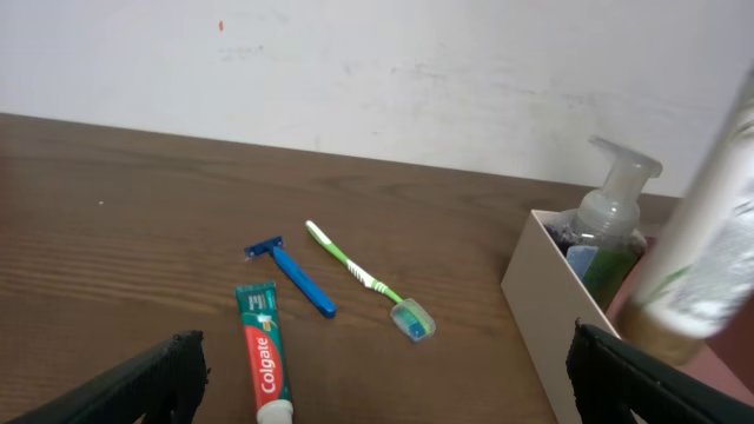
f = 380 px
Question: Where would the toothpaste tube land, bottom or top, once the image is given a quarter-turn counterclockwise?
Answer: Bottom

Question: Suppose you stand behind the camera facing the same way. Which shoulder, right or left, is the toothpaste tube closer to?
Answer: Left

